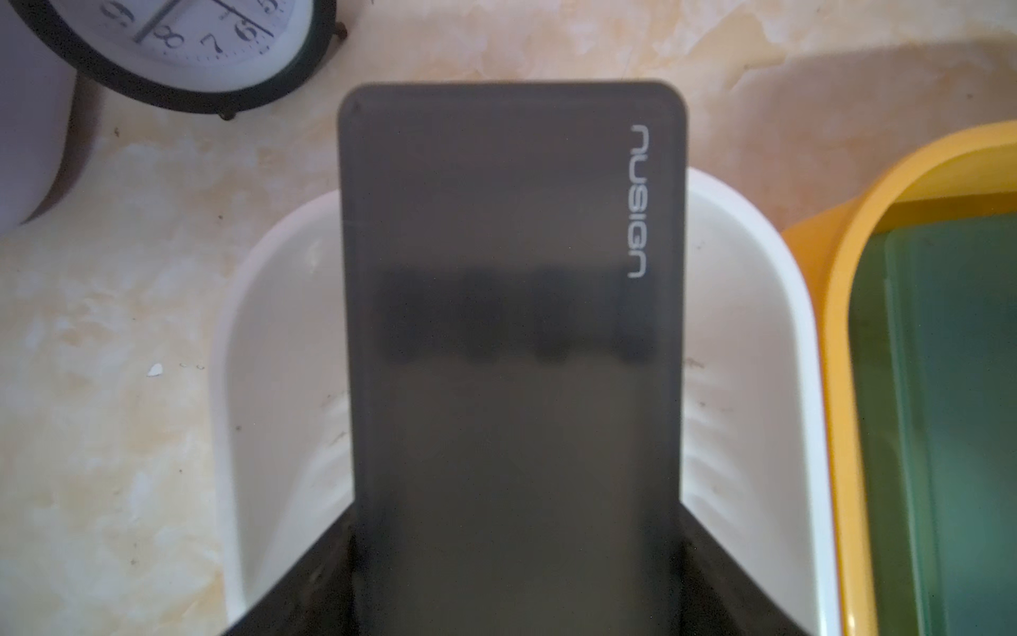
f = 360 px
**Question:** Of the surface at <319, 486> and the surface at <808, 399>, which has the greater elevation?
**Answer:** the surface at <808, 399>

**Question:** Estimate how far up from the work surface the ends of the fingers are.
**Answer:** 0.067 m

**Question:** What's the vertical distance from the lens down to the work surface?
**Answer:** 0.161 m

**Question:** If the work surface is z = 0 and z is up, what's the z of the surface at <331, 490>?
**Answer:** 0.030 m

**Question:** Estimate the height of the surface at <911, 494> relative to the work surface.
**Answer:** 0.028 m

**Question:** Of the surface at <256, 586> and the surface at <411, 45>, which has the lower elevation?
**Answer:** the surface at <411, 45>

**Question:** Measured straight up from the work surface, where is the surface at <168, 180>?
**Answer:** 0.000 m

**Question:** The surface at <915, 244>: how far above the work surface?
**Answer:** 0.032 m

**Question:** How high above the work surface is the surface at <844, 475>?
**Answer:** 0.067 m

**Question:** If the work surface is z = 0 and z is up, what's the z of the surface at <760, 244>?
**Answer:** 0.067 m

